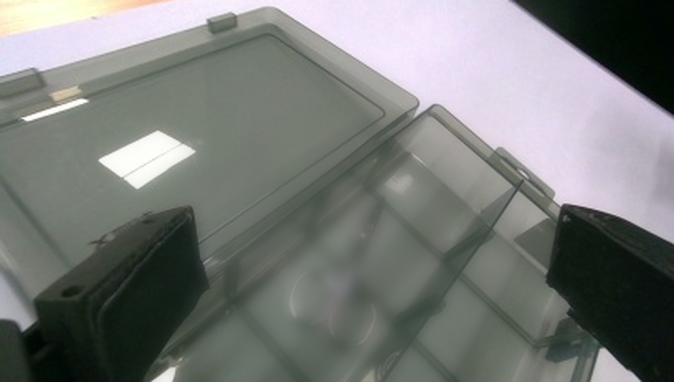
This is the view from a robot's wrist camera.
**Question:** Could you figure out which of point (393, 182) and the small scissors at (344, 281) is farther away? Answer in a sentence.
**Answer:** It's point (393, 182).

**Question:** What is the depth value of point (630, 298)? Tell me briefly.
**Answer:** Roughly 0.06 m.

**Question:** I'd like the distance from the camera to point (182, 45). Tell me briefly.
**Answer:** Around 0.23 m.

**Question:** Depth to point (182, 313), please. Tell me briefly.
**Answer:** Around 0.08 m.

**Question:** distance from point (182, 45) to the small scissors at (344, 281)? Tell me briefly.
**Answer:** About 0.18 m.

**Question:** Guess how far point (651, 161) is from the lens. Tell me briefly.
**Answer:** 0.32 m from the camera.

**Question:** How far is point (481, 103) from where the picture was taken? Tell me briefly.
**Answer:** Roughly 0.29 m.

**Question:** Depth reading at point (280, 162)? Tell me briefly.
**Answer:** 0.20 m, roughly.

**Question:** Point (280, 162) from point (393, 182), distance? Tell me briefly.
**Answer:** ~0.07 m

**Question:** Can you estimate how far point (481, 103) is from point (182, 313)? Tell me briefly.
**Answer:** About 0.28 m, straight-line.

